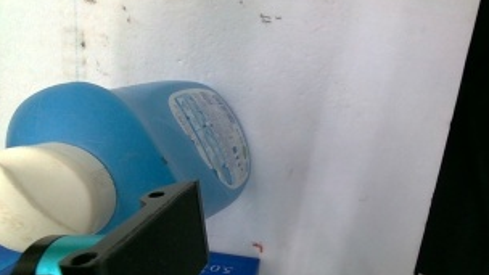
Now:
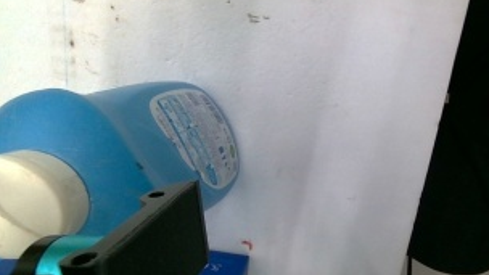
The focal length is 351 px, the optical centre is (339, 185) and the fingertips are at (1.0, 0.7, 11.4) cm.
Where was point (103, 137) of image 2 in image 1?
[129, 131]
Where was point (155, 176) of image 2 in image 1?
[178, 172]
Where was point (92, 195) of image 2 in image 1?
[119, 189]
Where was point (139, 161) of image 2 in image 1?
[164, 156]
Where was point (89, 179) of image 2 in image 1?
[116, 172]
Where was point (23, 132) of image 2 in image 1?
[50, 124]
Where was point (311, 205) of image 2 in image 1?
[322, 206]
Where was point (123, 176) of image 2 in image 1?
[148, 170]
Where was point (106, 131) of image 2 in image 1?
[132, 125]
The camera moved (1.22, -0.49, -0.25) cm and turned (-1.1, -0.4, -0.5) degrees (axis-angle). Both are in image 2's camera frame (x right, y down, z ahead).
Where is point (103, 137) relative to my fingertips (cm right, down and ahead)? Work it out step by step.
Same point in image 1: (129, 131)
Lens distortion: small
Corrected for the turn = (129, 131) rotated by (1.1, 0.4, 0.5) degrees = (132, 122)
Disparity in x = 132 - 103 = 29 px
Pixels from centre = 132 - 339 = -207 px
Depth = (focal length * move right - pixels from centre * move ahead) / disparity = (351 * 1.22 - (-207) * (-0.25)) / 29 = (428.22 - 51.75) / 29 = 376.47 / 29 = 13.0 cm
Right of the camera = (x - centre x) * depth / focal length = (103 - 339) * 13.0 / 351 = -8.7 cm
Down from the camera = (y - centre y) * depth / focal length = (137 - 185) * 13.0 / 351 = -1.8 cm
Offset = (right, down, depth) - fingertips = (-8.7, -1.8, 13.0) - (1.0, 0.7, 11.4) = (-9.7, -2.5, 1.6) cm
Would the fingertips close on that exact spot? no
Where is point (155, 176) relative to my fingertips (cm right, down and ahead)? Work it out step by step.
Same point in image 1: (178, 172)
Lens distortion: small
Corrected for the turn = (178, 172) rotated by (1.1, 0.4, 0.5) degrees = (181, 164)
Disparity in x = 181 - 155 = 26 px
Pixels from centre = 181 - 339 = -158 px
Depth = (focal length * move right - pixels from centre * move ahead) / disparity = (351 * 1.22 - (-158) * (-0.25)) / 26 = (428.22 - 39.5) / 26 = 388.72 / 26 = 15.0 cm
Right of the camera = (x - centre x) * depth / focal length = (155 - 339) * 15.0 / 351 = -7.9 cm
Down from the camera = (y - centre y) * depth / focal length = (176 - 185) * 15.0 / 351 = -0.4 cm
Offset = (right, down, depth) - fingertips = (-7.9, -0.4, 15.0) - (1.0, 0.7, 11.4) = (-8.9, -1.1, 3.6) cm
Would the fingertips close on that exact spot? no
